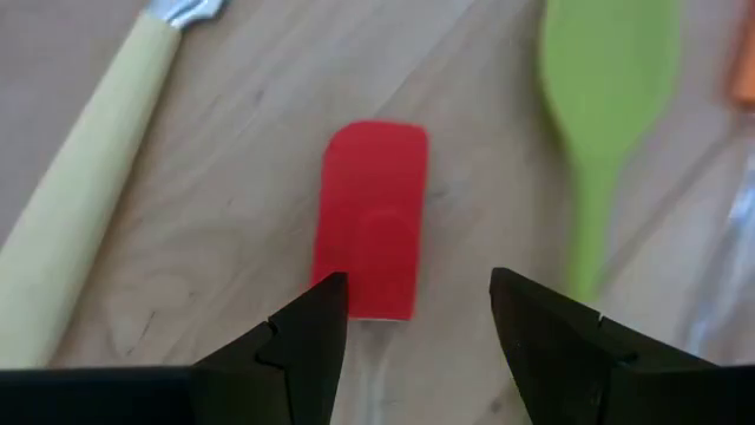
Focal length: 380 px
Measured from the fingertips, the cream-handled knife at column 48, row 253 is 9.7 cm away.
The green spatula has a depth from the camera of 10.9 cm.
To bring the tool in line with the green spatula, nudge it right.
According to the wrist camera, the green spatula sits relative to the claw's center line at 6.4 cm up.
